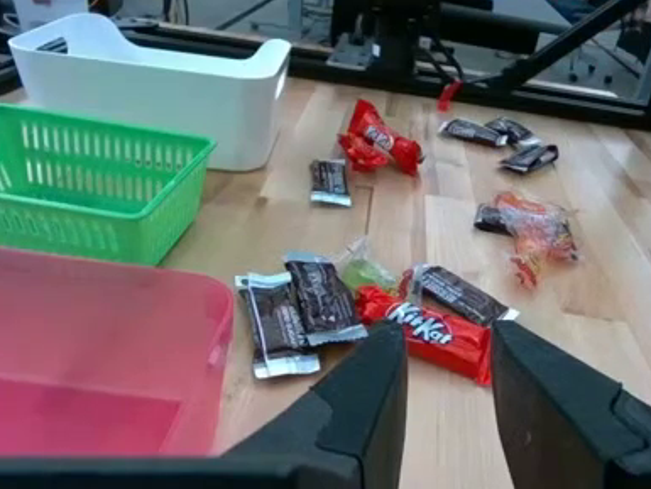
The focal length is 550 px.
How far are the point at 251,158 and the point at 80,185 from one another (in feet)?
0.416

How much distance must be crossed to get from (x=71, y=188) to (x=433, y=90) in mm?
451

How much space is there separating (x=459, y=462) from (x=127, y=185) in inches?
11.15

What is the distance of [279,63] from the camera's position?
444mm

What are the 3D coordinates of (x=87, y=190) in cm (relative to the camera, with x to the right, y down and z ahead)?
(-16.1, -3.7, 40.0)

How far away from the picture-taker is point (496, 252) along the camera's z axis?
1.261ft

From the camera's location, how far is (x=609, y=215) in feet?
1.470

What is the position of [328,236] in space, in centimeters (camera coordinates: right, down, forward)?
(0.4, -0.6, 38.9)

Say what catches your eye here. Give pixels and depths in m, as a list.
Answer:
- red sweet (421, 325): 0.290 m

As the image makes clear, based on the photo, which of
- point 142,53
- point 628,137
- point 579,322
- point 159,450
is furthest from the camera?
point 628,137

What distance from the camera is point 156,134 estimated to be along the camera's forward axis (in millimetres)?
379

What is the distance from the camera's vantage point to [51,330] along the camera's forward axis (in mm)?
254

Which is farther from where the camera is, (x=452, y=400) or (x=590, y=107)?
(x=590, y=107)

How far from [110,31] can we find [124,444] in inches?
16.79

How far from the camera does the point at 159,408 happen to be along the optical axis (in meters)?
0.258

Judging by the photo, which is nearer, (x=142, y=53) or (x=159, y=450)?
(x=159, y=450)

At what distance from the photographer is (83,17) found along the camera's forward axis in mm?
526

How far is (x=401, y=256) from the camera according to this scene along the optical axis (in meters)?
0.375
